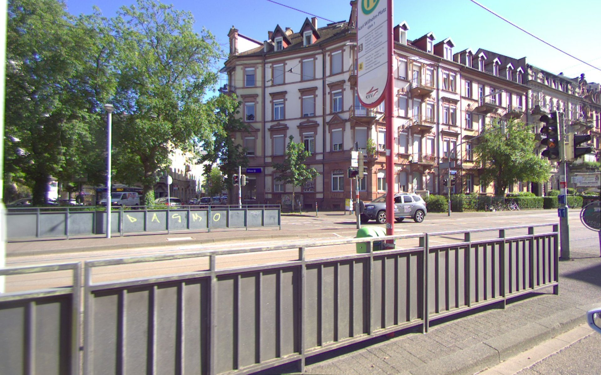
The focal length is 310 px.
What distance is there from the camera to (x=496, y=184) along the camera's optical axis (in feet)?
109

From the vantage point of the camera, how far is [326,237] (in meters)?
11.0

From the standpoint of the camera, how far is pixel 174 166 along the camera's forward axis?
221 ft

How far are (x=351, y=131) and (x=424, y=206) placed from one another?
12.6 m

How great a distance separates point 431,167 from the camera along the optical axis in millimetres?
33263

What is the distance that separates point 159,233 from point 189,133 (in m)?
6.74

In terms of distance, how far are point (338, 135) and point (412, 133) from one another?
8407 mm

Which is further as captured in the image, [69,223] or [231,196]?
[231,196]

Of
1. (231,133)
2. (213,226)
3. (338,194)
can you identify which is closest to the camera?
(213,226)

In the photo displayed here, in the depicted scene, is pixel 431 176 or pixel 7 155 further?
pixel 431 176

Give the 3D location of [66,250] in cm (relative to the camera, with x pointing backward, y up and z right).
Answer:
(-788, -149, -605)

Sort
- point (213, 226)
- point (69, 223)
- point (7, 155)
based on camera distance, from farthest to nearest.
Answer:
point (7, 155)
point (213, 226)
point (69, 223)

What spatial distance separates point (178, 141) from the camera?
57.5ft

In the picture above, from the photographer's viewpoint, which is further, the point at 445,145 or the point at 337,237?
the point at 445,145

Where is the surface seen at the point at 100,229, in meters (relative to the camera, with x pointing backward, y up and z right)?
(-9.90, -1.23, -6.49)

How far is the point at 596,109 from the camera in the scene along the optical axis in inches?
2186

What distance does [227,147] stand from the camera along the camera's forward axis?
97.0ft

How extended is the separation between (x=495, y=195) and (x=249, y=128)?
27.3 m

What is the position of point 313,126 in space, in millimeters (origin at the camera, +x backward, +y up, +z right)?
(-30867, 6087, 1046)

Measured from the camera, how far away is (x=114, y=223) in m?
10.1

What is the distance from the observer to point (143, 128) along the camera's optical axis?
51.3 ft

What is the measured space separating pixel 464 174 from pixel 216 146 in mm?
27942

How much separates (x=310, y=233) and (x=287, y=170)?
1662 cm
